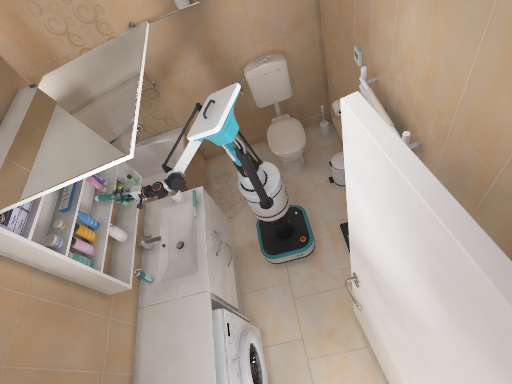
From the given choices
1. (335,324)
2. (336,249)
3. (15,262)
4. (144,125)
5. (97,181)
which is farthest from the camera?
(144,125)

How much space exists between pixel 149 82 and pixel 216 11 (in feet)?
2.733

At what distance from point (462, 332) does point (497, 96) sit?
647 millimetres

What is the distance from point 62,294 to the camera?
4.382 feet

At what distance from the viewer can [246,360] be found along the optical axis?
1735 millimetres

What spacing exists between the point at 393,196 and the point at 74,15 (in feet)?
8.606

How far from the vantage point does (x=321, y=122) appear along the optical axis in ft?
10.586

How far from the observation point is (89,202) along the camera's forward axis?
1.668 m

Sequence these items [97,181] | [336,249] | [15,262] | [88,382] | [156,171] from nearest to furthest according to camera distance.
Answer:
[15,262]
[88,382]
[97,181]
[336,249]
[156,171]

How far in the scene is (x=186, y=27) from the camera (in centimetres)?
236.4

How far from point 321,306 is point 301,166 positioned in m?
1.403

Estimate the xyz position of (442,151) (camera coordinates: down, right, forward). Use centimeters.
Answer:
(-15.9, 73.4, 116.8)

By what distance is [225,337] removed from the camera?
1656mm

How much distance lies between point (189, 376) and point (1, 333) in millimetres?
863

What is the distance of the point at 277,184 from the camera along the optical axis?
1889 millimetres

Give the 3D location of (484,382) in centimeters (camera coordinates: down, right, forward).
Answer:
(32.3, 38.7, 50.3)

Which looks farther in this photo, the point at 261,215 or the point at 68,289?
the point at 261,215

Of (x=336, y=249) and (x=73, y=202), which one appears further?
(x=336, y=249)

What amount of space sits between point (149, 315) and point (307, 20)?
2.506m

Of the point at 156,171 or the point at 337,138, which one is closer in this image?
the point at 337,138

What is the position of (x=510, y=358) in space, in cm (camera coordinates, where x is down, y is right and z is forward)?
(22.0, 33.6, 39.2)

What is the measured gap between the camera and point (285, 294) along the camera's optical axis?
249.6 centimetres

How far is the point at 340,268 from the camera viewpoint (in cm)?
248.4
